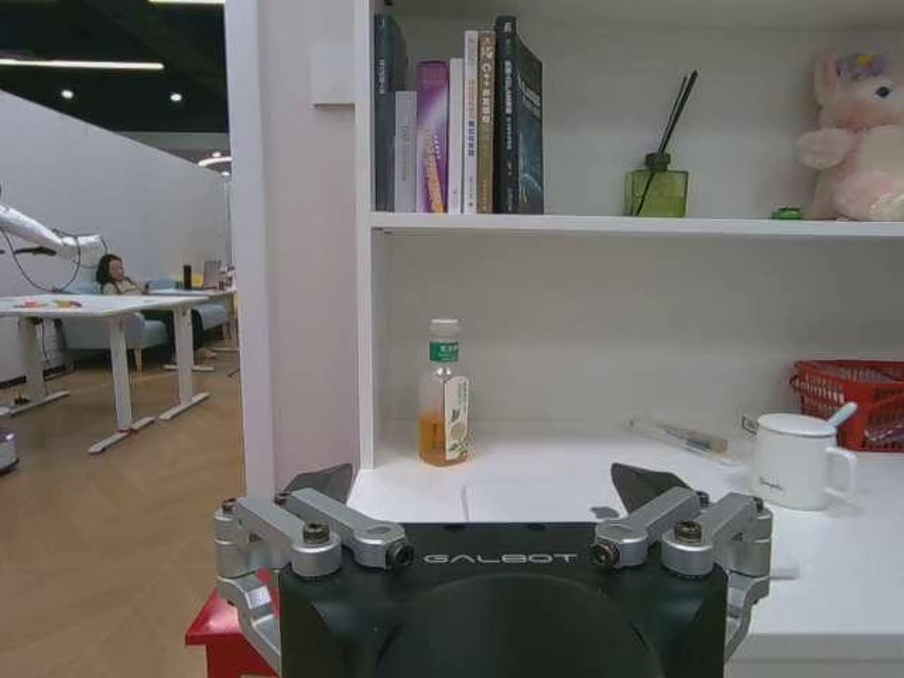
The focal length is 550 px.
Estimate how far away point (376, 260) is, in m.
0.754
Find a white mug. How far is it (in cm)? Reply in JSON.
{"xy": [795, 448], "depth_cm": 62.9}
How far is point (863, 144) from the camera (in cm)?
81.1
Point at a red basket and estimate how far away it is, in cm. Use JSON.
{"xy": [827, 384], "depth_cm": 84.9}
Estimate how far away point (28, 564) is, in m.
1.790
